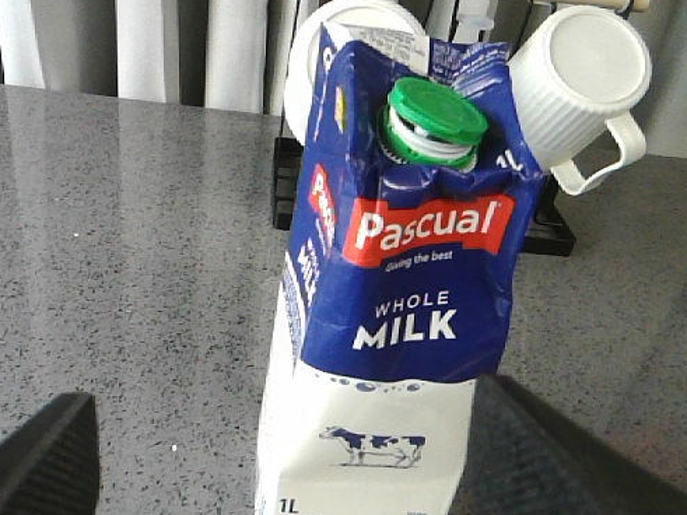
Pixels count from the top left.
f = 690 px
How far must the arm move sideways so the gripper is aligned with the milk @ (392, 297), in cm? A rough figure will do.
3 cm to the right.
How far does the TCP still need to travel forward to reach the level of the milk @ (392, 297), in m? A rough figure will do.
0.09 m.
